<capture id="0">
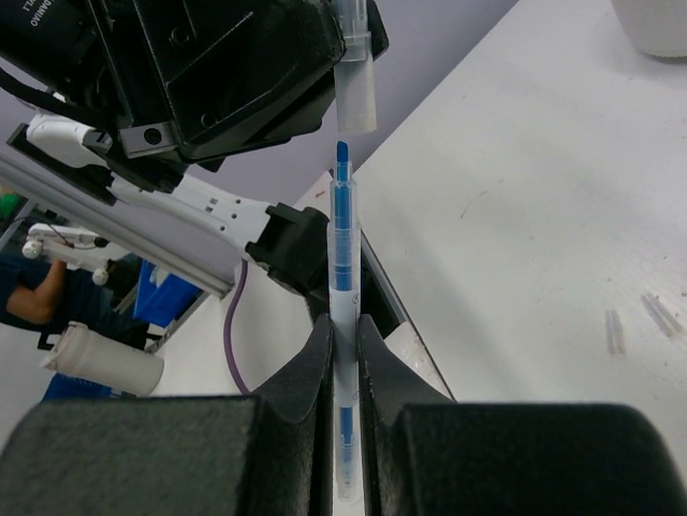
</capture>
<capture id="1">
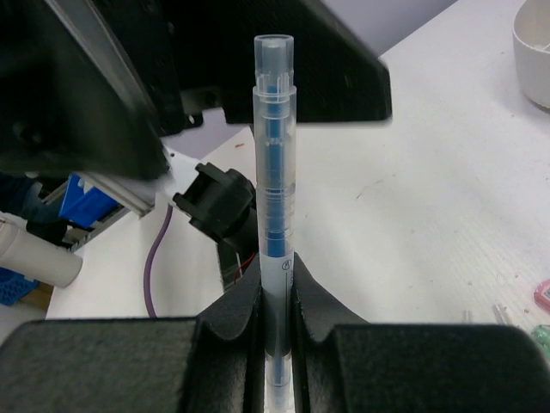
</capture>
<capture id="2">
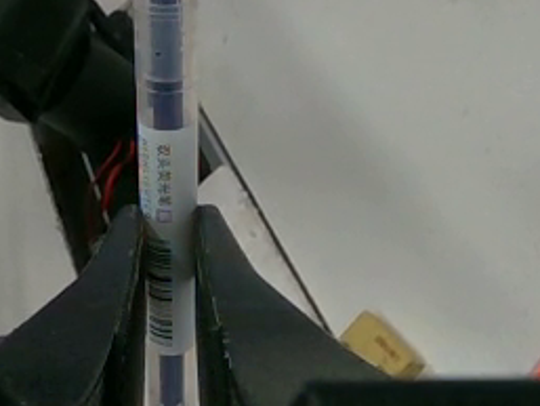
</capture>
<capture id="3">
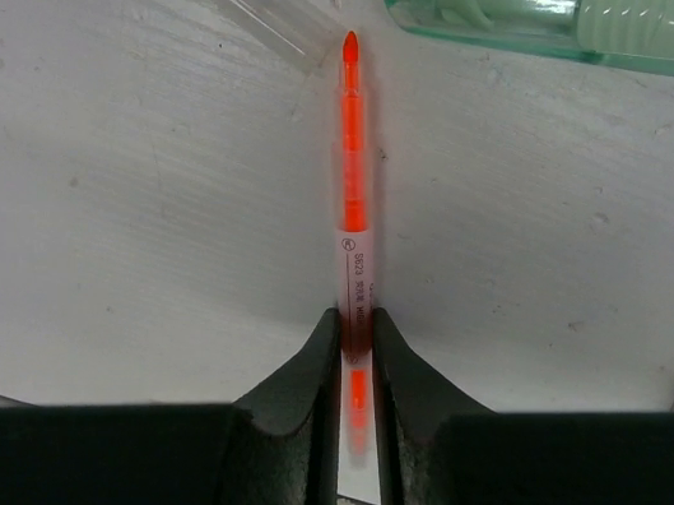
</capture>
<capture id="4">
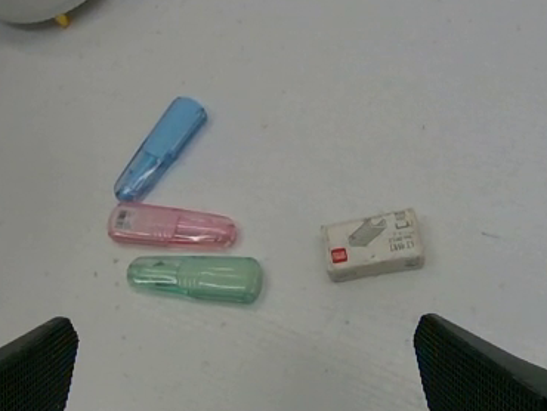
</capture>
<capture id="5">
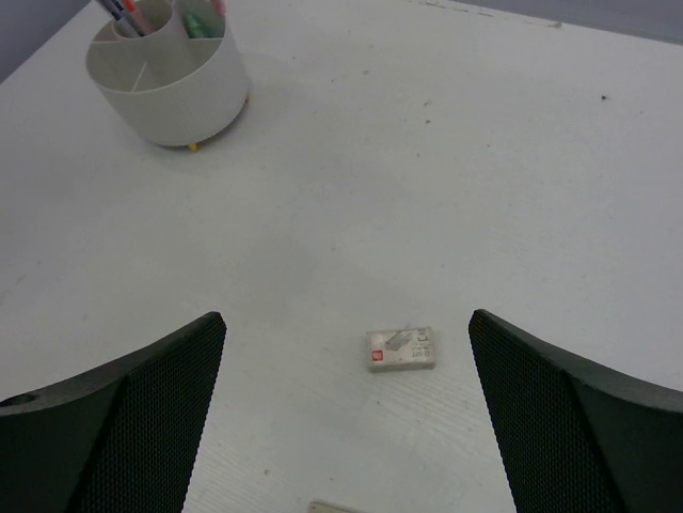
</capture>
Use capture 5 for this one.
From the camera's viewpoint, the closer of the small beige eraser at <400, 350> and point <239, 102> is the small beige eraser at <400, 350>.
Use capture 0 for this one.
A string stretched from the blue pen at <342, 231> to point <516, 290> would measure 308 mm.
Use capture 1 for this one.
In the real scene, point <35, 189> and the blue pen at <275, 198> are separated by 1669 mm, point to point.
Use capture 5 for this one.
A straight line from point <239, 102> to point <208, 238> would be 160 mm long.
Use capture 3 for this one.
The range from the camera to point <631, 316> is 137 mm.
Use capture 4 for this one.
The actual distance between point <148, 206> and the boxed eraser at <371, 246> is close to 145 mm.
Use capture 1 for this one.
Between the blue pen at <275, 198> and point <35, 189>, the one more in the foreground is the blue pen at <275, 198>.
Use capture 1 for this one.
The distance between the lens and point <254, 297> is 94 mm.
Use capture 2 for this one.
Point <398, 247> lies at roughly 387 mm from the camera.
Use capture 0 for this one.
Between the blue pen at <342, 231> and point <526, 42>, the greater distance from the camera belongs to point <526, 42>.
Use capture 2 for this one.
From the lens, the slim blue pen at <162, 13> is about 122 mm away.
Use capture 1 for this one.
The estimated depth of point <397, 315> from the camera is 355 mm.
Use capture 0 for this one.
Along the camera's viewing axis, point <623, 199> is 358 mm out.
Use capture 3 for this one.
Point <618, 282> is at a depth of 132 mm.
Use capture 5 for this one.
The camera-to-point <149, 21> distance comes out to 415 mm.
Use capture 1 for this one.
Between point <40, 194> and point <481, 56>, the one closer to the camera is point <481, 56>.
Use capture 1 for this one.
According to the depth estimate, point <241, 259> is 505 mm from the camera.
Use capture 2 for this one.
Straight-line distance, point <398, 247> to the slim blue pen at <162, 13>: 279 mm.
